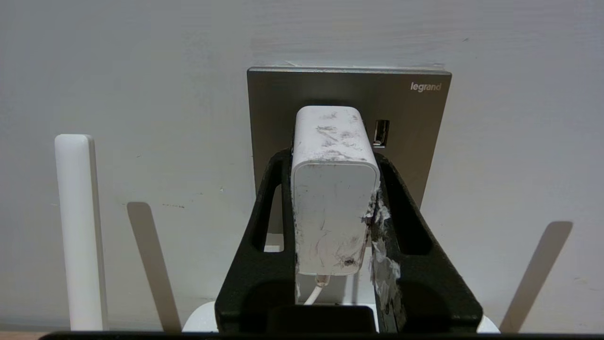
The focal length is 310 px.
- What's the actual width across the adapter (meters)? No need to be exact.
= 0.03
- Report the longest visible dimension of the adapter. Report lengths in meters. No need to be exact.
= 0.07
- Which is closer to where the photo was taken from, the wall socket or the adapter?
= adapter
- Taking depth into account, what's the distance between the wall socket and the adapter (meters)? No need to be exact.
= 0.07
